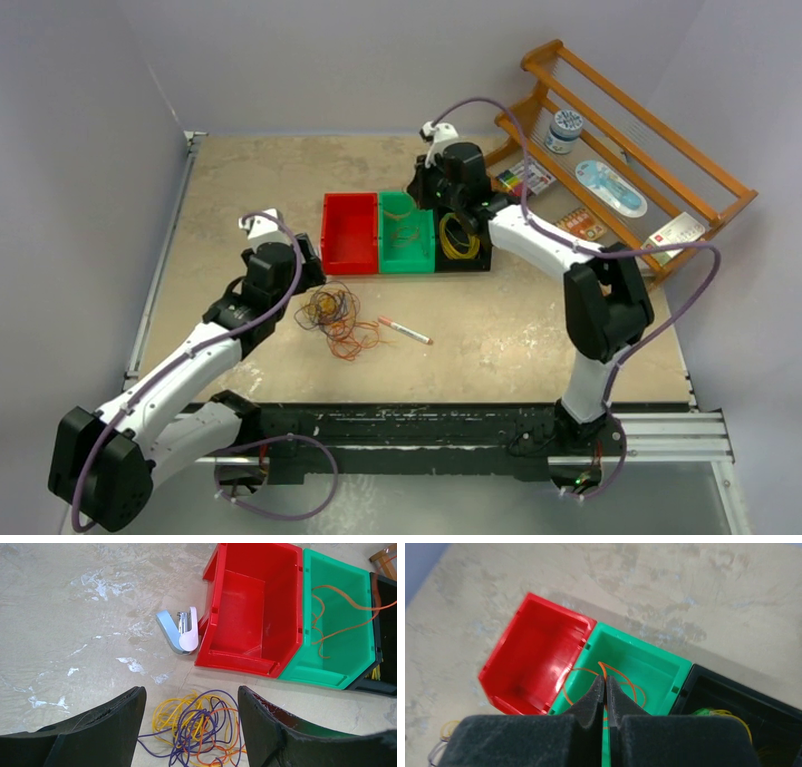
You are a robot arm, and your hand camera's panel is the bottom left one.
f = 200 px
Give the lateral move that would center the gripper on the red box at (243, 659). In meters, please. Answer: right: 0.062 meters
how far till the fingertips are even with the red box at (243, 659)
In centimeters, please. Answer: 9.1 centimeters
